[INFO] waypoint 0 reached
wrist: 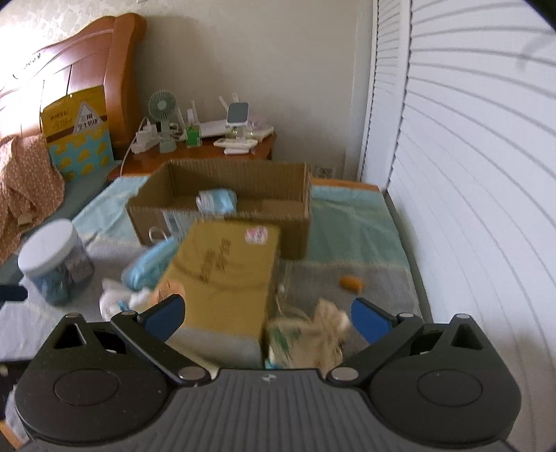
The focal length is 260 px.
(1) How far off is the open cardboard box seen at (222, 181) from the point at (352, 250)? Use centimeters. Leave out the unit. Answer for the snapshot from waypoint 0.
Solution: 22.0
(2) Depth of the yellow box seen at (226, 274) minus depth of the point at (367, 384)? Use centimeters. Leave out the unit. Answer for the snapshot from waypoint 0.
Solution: 15.8
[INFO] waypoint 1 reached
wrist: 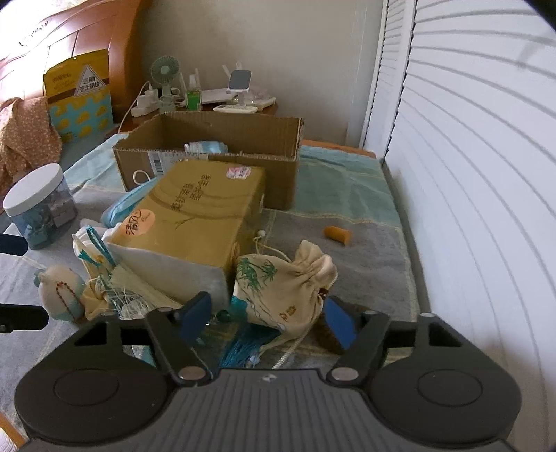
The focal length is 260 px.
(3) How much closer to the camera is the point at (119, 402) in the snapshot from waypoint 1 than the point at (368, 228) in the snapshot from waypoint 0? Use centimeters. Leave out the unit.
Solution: 30.4
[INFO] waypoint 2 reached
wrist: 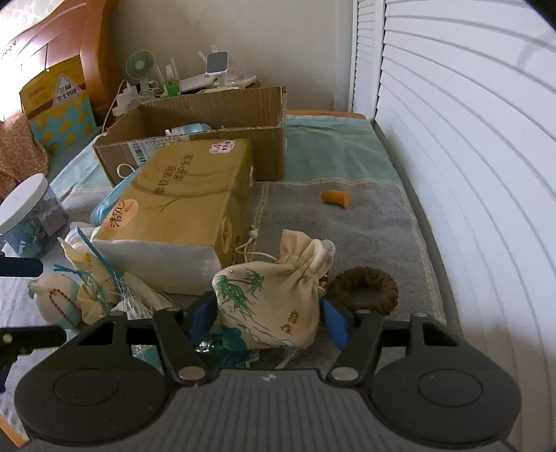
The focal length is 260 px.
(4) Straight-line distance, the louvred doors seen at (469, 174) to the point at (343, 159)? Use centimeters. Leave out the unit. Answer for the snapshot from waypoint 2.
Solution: 15.7
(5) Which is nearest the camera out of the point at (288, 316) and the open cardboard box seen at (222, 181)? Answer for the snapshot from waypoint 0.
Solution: point at (288, 316)
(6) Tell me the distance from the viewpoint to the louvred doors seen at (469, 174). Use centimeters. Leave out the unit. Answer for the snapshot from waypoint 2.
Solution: 15.4
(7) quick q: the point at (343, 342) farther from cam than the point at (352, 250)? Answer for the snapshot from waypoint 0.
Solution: no
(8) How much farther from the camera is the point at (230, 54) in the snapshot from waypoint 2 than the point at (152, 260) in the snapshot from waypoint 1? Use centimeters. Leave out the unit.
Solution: 59.7
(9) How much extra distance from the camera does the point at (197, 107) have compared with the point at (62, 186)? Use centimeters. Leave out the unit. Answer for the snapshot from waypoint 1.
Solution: 50.3
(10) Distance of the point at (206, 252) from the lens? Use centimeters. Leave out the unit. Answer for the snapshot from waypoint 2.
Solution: 14.4
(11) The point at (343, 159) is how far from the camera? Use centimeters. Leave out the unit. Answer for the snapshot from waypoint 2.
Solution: 28.9
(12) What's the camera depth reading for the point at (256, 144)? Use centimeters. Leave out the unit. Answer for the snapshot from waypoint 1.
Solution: 36.8
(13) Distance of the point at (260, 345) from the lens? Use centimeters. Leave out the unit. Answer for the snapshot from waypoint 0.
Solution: 17.2
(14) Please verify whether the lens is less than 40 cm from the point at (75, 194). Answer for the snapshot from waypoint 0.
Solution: no
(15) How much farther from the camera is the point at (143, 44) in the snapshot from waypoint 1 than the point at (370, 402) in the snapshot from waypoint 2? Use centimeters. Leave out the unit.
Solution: 70.9
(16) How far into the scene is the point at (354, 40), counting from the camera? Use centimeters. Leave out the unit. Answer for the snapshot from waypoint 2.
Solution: 62.3
